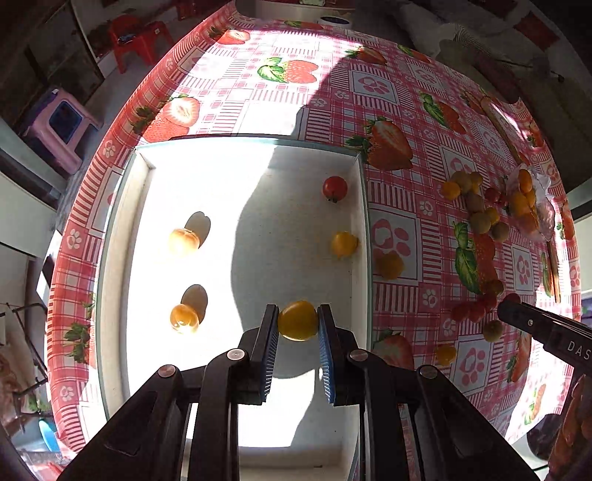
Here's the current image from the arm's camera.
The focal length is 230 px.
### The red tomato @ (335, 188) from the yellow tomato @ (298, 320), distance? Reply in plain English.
I'd say 0.117 m.

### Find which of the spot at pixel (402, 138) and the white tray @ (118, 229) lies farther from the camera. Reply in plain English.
The spot at pixel (402, 138), it's more distant.

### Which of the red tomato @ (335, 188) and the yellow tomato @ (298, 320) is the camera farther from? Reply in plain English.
The red tomato is more distant.

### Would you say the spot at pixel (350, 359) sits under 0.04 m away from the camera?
no

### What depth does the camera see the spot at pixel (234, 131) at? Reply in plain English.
Somewhere near 0.211 m.

